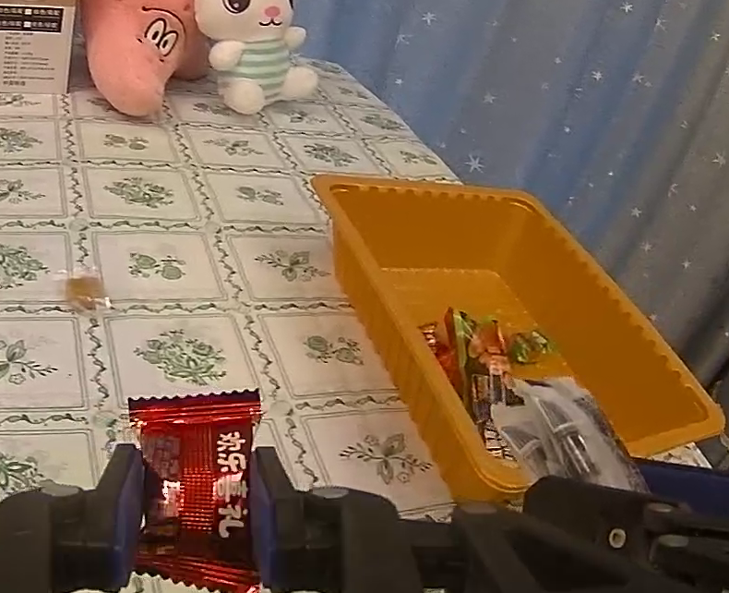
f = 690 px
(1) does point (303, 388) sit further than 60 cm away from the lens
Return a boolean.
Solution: False
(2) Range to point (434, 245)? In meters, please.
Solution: Approximately 0.547 m.
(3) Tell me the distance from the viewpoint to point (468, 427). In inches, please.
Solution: Approximately 13.0 in.
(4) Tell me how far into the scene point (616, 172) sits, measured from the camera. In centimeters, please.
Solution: Approximately 119.4 cm.
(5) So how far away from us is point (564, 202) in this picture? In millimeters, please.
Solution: 1230 mm.
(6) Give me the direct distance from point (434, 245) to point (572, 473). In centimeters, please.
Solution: It's about 36.5 cm.
